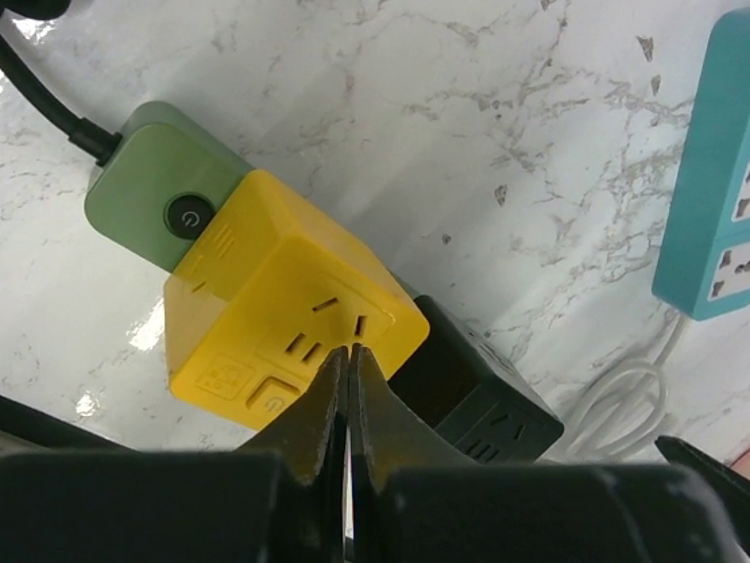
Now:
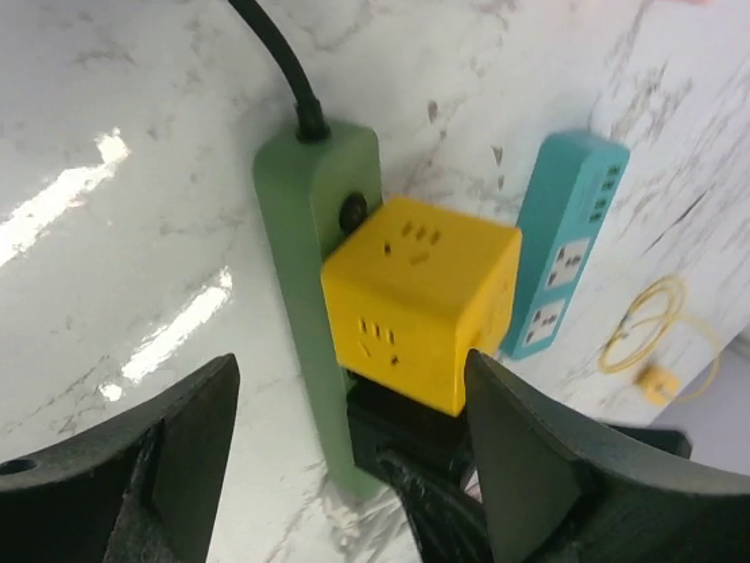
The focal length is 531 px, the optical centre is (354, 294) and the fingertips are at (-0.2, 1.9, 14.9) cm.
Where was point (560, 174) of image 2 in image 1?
[739, 67]
